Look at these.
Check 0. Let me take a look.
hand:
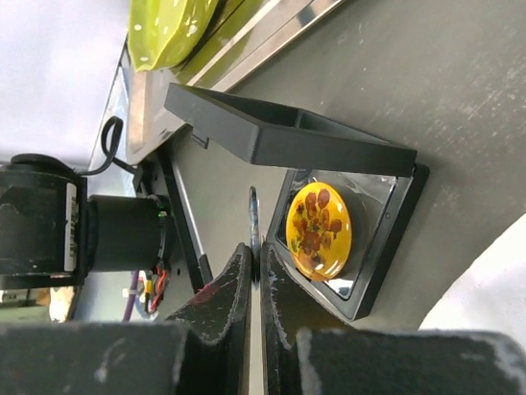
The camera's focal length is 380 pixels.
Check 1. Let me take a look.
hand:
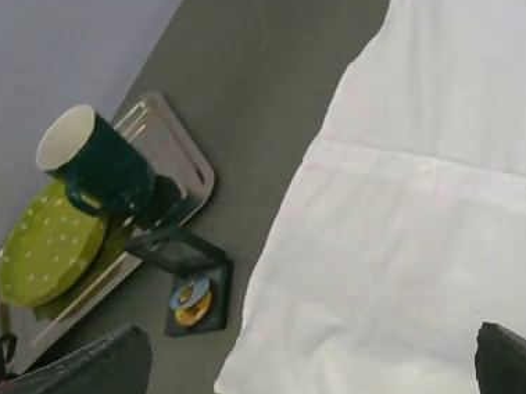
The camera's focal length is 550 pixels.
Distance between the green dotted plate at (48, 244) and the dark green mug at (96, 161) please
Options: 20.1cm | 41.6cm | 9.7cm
20.1cm
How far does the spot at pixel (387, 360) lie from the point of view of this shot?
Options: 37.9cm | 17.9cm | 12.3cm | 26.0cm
37.9cm
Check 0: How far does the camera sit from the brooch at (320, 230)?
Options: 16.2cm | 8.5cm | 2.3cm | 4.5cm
16.2cm
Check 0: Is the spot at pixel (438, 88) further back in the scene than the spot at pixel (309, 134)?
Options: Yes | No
Yes
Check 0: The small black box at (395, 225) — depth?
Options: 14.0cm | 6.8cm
14.0cm
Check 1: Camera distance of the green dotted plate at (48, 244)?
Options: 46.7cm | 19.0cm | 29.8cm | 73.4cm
73.4cm
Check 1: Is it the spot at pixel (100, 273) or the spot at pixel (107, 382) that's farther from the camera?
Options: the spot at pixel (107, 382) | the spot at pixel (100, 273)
the spot at pixel (100, 273)
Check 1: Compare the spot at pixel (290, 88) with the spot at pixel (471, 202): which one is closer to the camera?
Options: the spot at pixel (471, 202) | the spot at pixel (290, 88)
the spot at pixel (471, 202)
